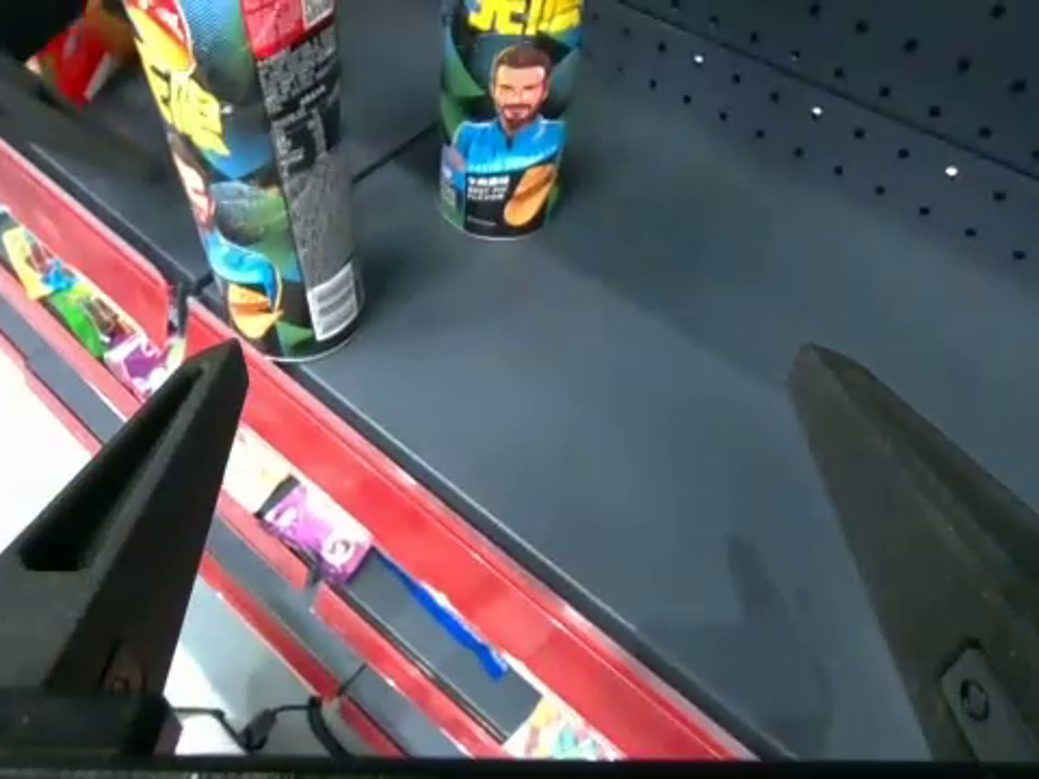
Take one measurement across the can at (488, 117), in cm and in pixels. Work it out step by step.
True span ~ 5.7 cm
Endpoints: (440, 116), (563, 119)
Span in pixels = sqrt((563 - 440)**2 + (119 - 116)**2) = 123 px
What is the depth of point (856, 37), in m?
0.354
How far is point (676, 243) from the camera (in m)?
0.379
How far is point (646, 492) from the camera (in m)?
0.296
